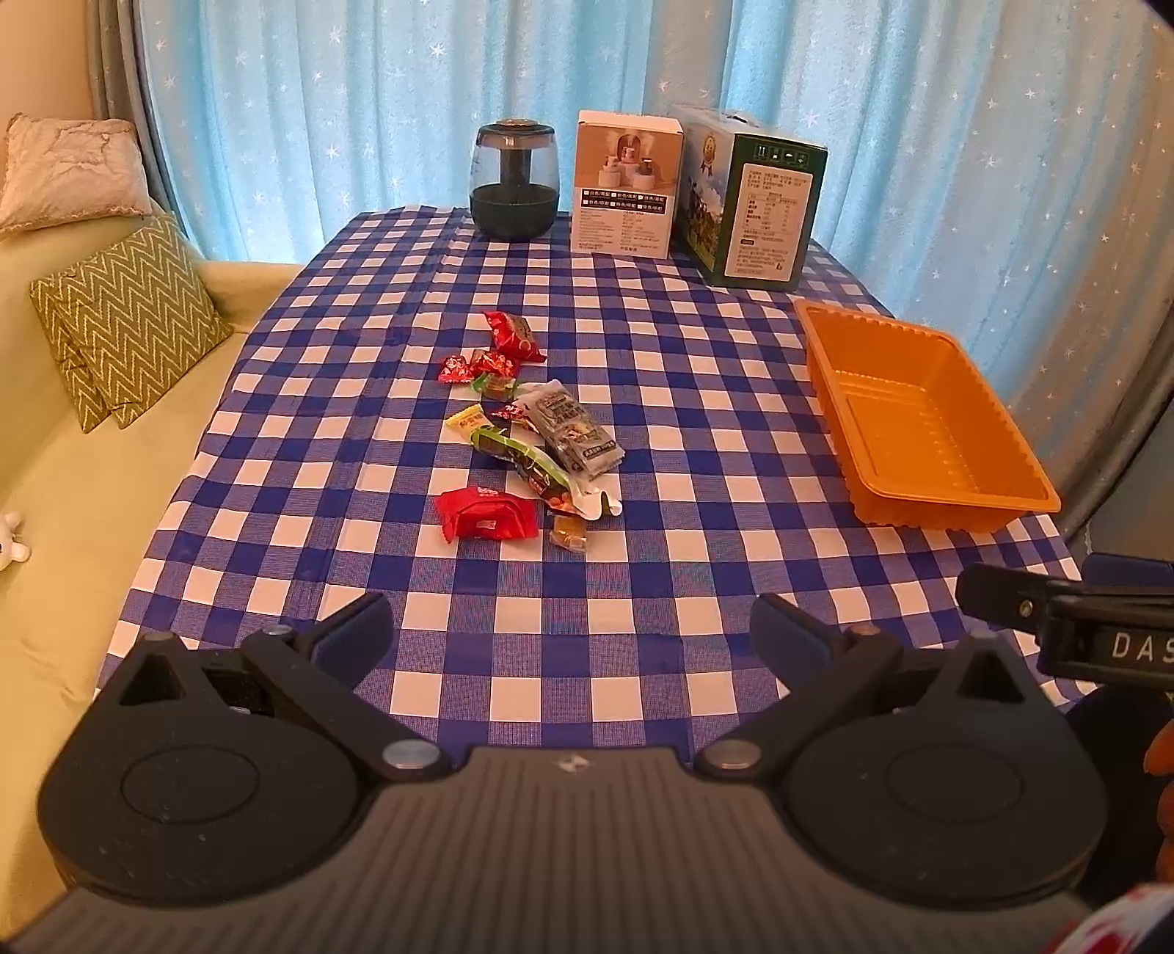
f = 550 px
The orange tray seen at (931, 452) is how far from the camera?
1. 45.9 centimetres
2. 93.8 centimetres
1.
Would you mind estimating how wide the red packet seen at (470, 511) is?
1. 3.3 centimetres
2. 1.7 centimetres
1.
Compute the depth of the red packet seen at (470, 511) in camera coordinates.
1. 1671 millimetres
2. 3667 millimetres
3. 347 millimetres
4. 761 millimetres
3.
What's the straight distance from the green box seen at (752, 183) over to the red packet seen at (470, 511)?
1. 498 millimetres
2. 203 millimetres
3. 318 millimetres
1.
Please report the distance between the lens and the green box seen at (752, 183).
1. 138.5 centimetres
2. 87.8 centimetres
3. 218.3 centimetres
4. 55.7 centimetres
4.
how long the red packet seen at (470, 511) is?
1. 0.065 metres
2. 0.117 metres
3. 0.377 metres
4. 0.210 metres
1.
